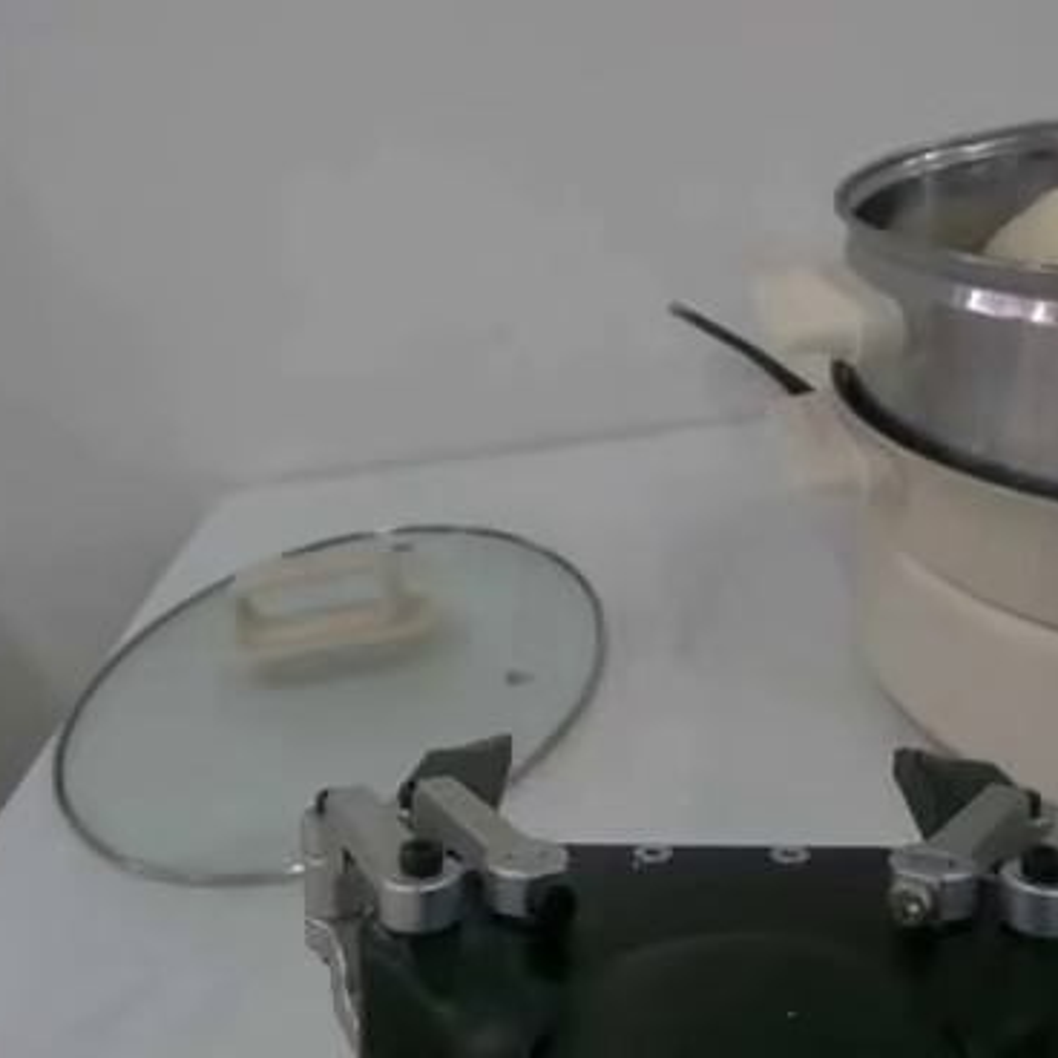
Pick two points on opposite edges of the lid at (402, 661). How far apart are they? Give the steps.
Real size: about 27.4 cm
Endpoints: (67, 813), (584, 580)
Size in the image = sqrt((584 - 67)^2 + (813 - 580)^2) = 567 px
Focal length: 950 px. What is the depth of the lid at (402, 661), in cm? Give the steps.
Depth = focal length * real size / size in the image = 950 * 27.4 / 567 = 45.9 cm
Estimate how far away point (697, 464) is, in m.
0.663
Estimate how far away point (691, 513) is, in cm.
60.9
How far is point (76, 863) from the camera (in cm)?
40.2
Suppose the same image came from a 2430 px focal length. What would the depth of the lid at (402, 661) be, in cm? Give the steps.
Depth = focal length * real size / size in the image = 2430 * 27.4 / 567 = 117.4 cm
